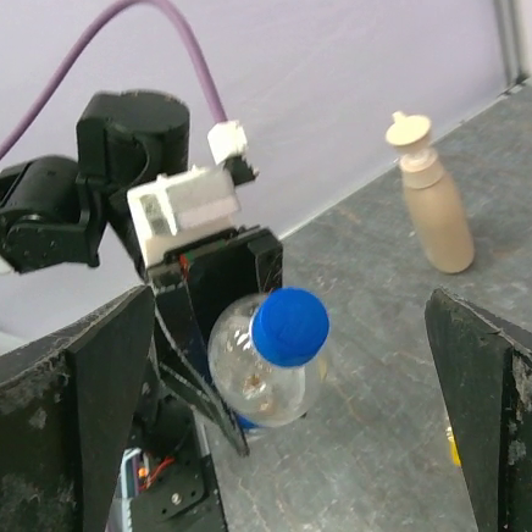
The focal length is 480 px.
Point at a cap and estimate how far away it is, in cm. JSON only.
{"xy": [291, 325], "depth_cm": 19.0}
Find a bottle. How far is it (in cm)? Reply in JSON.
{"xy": [432, 195], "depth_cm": 53.5}
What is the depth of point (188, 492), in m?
0.554
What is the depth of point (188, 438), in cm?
60.4
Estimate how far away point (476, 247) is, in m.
0.623
